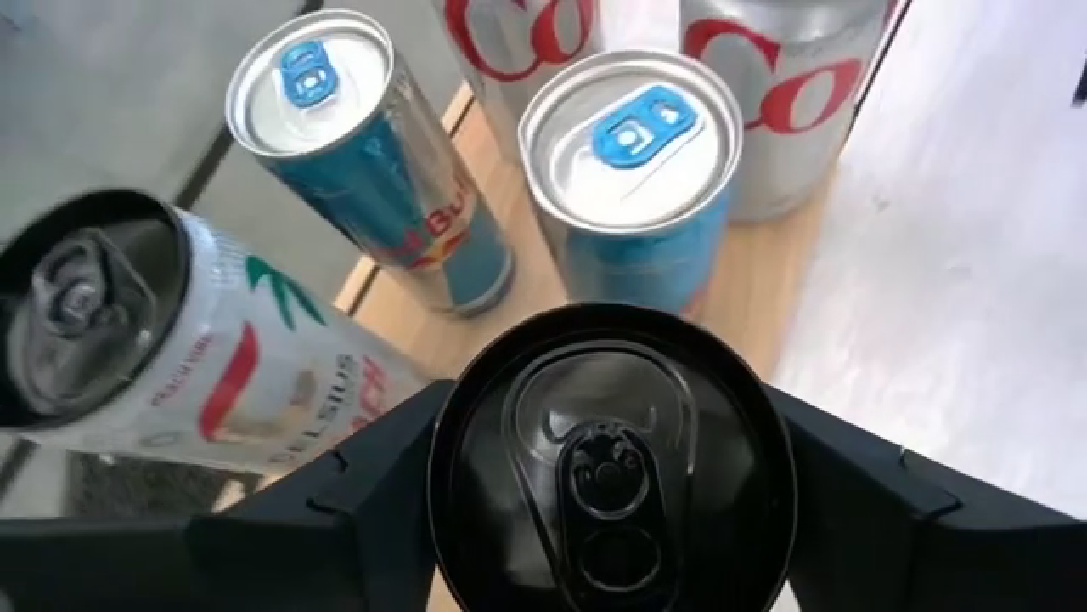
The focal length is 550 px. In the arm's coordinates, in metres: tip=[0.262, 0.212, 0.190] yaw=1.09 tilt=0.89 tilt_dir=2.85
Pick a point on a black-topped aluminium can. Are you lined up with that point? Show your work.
Black-topped aluminium can: at (608, 454)
Going straight down, the gripper lands at: (600, 407)
Error right in the image ≈ 0.004 m
Error up in the image ≈ -0.016 m
Image right, in the arm's axes = (cos(yaw), sin(yaw)) = (cos(1.09), sin(1.09)) = (0.462, 0.887)
Image up, in the arm's axes = (-sin(yaw), cos(yaw)) = (-0.887, 0.462)
Move = error right · image right + error up · image up = 0.004 · (0.462, 0.887) + (-0.016) · (-0.887, 0.462) = (0.016, -0.004) m
New position = tip + move = (0.262, 0.212) + (0.016, -0.004) = (0.278, 0.208) m
Distance to move = √(0.016² + (-0.004)²) = 0.016 m
Lined up (within 0.02 m)? 0.016 < 0.02, so yes
